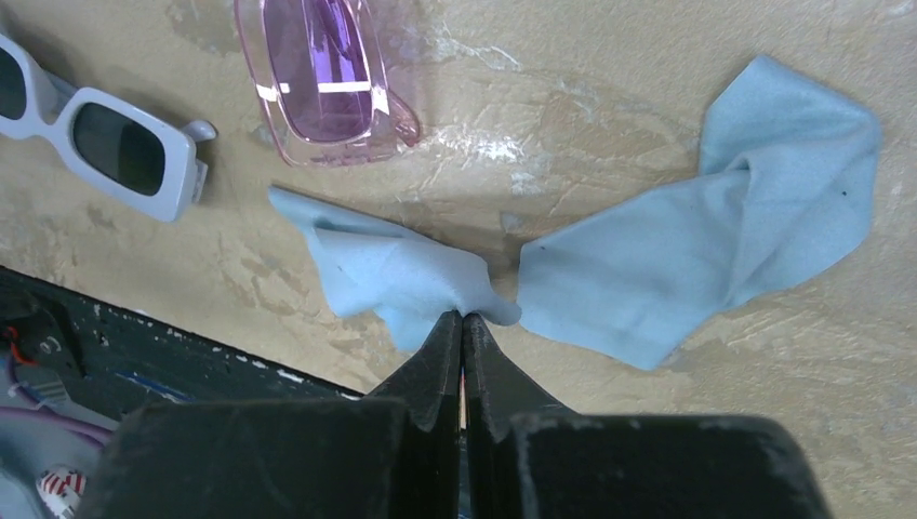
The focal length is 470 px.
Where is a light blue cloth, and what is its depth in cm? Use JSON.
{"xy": [723, 237], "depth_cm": 14.0}
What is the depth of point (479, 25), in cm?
15.2
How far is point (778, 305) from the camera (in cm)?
15.8
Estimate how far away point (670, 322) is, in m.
0.168
